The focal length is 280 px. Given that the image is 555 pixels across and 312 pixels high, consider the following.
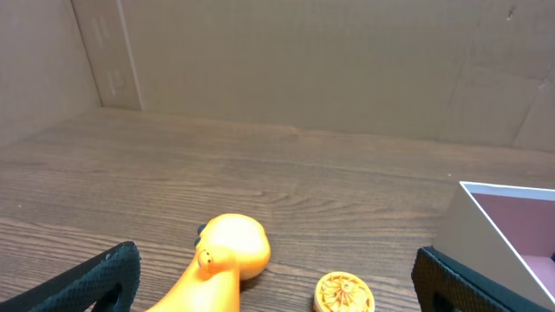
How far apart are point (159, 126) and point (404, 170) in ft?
1.605

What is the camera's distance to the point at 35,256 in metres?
0.297

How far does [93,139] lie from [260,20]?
0.390m

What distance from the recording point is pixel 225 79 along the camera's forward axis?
59.0 centimetres

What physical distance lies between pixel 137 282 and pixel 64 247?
0.961 ft

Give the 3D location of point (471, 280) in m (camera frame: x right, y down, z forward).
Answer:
(0.048, 0.031, 0.070)

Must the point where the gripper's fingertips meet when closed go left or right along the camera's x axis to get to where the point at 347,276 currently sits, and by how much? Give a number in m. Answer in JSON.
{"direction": "right", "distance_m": 0.065}

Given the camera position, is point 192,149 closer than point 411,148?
Yes

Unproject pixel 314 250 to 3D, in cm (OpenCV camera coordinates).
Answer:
(4.0, 10.6, 31.8)

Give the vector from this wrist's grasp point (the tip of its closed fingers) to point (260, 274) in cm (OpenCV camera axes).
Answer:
(-1.8, 8.7, 19.3)

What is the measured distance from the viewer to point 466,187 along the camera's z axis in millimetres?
282

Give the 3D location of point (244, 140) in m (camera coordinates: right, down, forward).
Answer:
(-0.067, -0.032, 0.553)

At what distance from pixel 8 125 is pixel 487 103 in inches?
35.10

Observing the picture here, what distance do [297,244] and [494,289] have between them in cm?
27.0

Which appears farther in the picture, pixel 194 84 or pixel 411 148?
pixel 194 84

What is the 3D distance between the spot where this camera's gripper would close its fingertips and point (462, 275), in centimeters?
5.4

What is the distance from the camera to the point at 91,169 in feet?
1.459

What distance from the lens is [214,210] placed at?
1.220 feet

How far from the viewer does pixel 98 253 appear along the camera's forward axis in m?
0.304

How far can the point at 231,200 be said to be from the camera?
39.0 centimetres

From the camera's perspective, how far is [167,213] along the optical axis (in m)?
0.362

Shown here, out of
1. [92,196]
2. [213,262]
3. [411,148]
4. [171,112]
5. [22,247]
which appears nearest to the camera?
[213,262]

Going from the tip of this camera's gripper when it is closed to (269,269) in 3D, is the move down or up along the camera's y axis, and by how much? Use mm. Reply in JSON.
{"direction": "down", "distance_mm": 84}

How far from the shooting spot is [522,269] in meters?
0.191

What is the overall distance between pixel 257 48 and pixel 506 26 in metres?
0.433

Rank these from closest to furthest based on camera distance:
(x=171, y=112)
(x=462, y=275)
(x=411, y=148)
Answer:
(x=462, y=275) < (x=411, y=148) < (x=171, y=112)

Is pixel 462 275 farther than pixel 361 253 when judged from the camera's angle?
No
